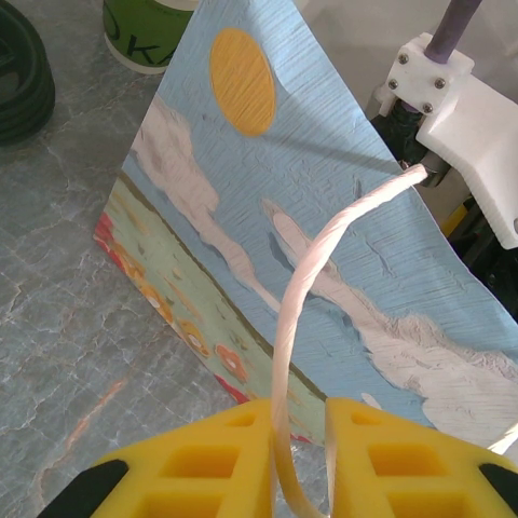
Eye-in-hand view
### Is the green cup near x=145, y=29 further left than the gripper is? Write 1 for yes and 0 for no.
1

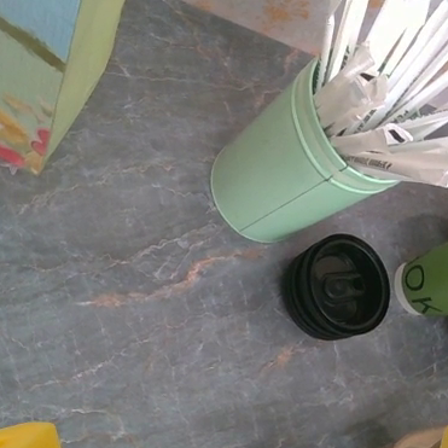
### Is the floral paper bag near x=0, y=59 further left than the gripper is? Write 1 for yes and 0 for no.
1

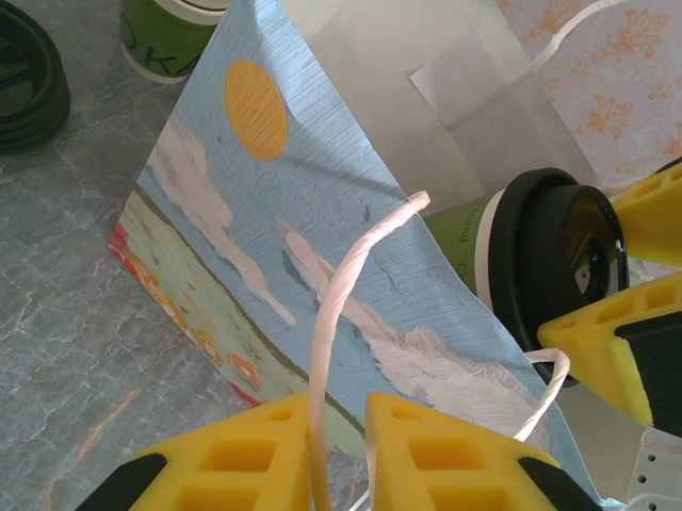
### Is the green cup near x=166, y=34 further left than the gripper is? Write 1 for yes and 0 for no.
1

